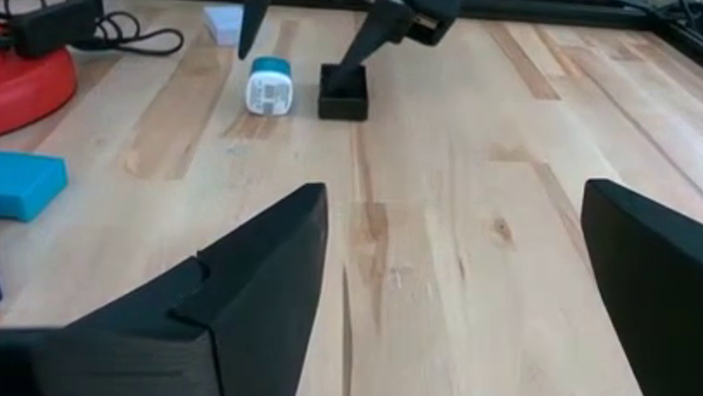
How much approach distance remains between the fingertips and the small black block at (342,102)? 10.6 inches.
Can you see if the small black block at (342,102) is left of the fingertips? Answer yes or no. Yes.
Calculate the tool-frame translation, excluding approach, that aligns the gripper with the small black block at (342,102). 2.4 inches left, 2.8 inches down.
